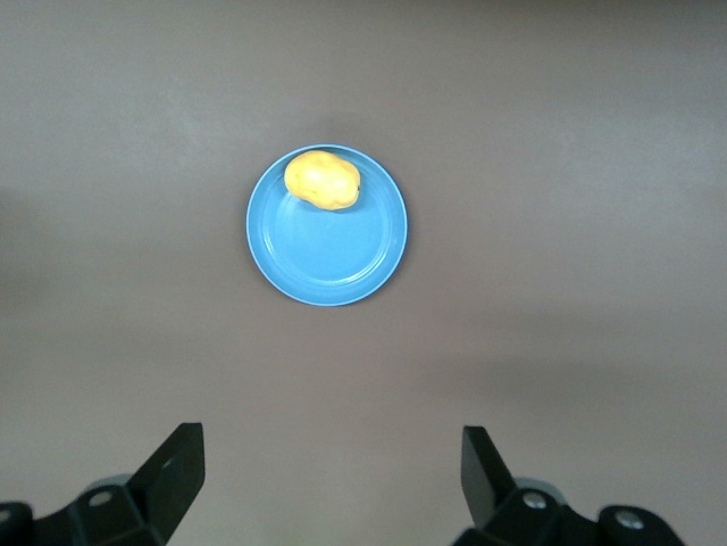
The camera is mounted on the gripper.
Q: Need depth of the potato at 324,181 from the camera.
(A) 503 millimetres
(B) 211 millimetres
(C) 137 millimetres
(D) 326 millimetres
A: A
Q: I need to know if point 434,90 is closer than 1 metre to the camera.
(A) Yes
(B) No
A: A
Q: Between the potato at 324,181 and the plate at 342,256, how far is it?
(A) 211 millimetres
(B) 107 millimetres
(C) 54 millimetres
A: B
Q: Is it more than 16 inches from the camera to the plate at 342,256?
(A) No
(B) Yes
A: B
